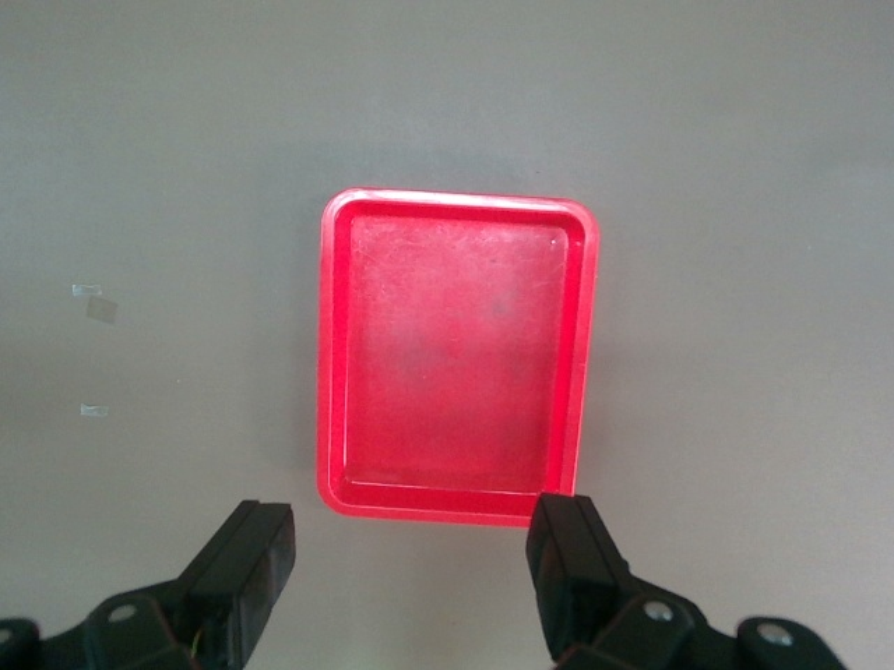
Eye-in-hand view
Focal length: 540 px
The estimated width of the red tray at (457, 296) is 26.4 centimetres.
